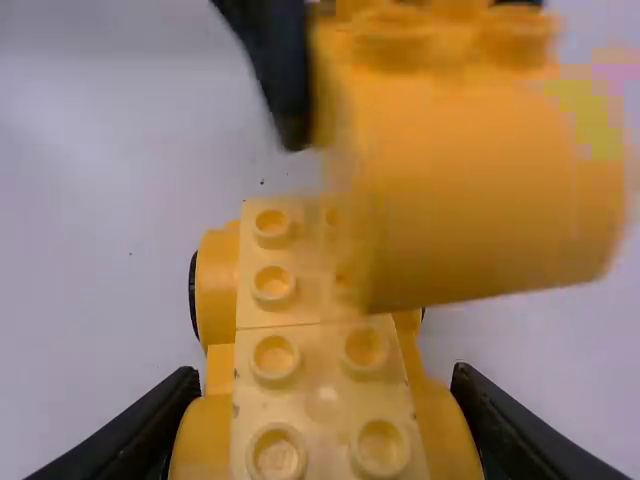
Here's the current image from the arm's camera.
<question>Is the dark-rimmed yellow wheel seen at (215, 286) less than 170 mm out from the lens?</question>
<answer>yes</answer>
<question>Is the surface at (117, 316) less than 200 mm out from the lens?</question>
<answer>yes</answer>
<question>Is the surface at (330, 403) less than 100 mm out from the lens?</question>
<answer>yes</answer>
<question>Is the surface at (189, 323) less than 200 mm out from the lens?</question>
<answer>yes</answer>
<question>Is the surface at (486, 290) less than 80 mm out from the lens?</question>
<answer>yes</answer>
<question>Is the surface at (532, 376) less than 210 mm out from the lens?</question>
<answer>yes</answer>
